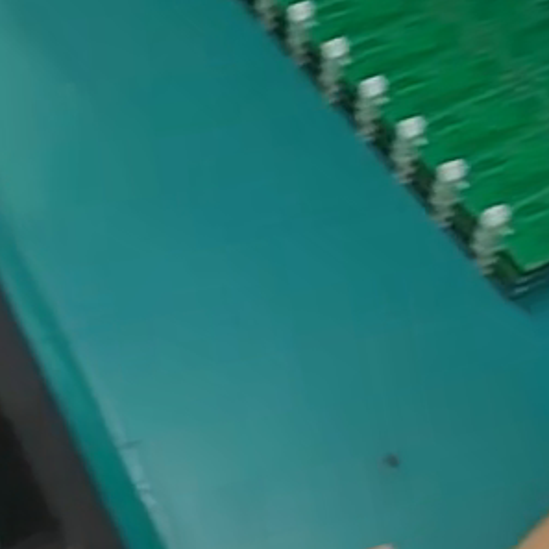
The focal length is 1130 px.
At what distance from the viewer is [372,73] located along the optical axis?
0.487m

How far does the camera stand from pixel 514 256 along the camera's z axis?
1.419 feet

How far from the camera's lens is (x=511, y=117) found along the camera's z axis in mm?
472

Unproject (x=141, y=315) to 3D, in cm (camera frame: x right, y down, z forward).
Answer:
(-5.9, 1.8, 50.9)

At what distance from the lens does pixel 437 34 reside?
0.503 meters

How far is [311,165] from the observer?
0.521 meters

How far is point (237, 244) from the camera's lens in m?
0.517

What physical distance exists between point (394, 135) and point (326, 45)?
5.6 cm

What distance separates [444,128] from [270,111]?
0.097 meters

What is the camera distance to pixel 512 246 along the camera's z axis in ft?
1.422

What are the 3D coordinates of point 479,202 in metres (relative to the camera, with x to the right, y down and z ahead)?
(0.082, -0.029, 0.448)

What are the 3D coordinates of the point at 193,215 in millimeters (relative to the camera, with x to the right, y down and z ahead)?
(-37, -27, 522)

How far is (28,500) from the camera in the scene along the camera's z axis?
711 millimetres

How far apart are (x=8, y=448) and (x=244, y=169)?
0.300 metres

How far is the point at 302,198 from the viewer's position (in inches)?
20.41
